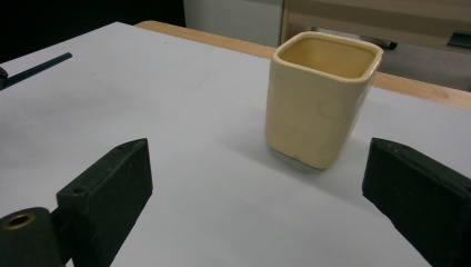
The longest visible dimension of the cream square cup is 12.7 cm.
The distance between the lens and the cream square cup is 25.3 cm.
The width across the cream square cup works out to 8.1 cm.
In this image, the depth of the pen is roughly 24.0 cm.
